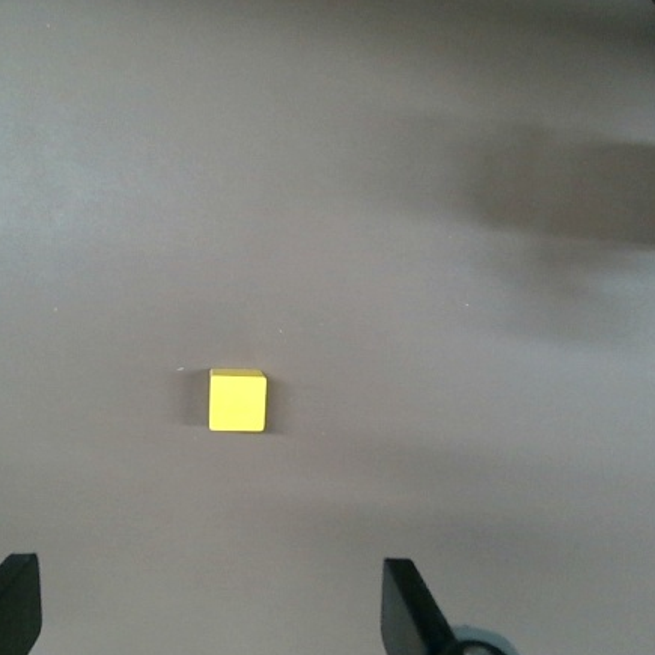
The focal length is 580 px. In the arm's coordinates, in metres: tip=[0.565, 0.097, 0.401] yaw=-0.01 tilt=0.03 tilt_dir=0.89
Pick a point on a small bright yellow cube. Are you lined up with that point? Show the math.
Small bright yellow cube: pixel (237, 392)
Spot straight below the gripper: (231, 391)
Offset right in the picture ≈ 0.005 m
Offset up in the picture ≈ 0.000 m
Picture right, in the arm's axes = (cos(yaw), sin(yaw)) = (cos(-0.01), sin(-0.01)) = (1.000, -0.010)
Picture up, in the arm's axes = (-sin(yaw), cos(yaw)) = (0.010, 1.000)
Move = offset right * picture right + offset up * picture up = 0.005 * (1.000, -0.010) + 0.000 * (0.010, 1.000) = (0.005, 0.000) m
New position = tip + move = (0.565, 0.097) + (0.005, 0.000) = (0.570, 0.097) m
Distance to move = sqrt(0.005^2 + 0.000^2) = 0.005 m
Lined up (within 0.02 m)? 0.005 < 0.02, so yes
